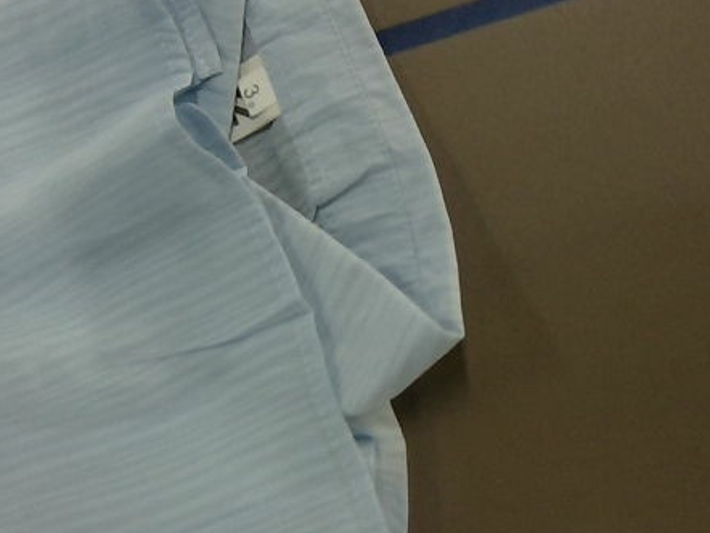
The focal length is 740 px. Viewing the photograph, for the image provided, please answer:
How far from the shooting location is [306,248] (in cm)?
25.4

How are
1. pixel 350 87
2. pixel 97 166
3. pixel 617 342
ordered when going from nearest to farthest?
pixel 617 342 < pixel 350 87 < pixel 97 166

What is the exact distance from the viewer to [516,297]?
0.239 m

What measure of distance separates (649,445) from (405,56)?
0.490ft

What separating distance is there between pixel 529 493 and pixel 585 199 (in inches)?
3.73

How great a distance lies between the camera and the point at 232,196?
0.262m

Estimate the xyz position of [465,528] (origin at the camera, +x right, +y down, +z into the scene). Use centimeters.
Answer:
(3.5, 8.3, 24.0)

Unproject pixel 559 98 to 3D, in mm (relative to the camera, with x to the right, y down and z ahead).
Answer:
(68, -55, 238)

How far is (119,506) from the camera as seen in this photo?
26.7cm

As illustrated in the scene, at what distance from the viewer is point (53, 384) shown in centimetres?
27.6

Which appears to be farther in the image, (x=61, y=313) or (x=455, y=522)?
(x=61, y=313)

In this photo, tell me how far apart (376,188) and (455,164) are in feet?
0.091

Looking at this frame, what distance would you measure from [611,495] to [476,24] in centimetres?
15.9

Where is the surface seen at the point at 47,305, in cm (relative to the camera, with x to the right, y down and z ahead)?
(-11.1, 1.4, 27.8)

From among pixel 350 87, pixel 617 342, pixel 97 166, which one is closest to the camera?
pixel 617 342

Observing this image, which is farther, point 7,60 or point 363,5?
point 7,60

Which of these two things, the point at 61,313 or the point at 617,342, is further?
the point at 61,313

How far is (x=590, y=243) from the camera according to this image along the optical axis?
0.768 ft

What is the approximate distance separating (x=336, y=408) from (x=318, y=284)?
41 millimetres

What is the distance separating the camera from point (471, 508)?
0.785 feet

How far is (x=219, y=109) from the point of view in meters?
0.267

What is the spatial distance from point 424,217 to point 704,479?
11.7 centimetres

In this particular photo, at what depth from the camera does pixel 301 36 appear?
0.849ft
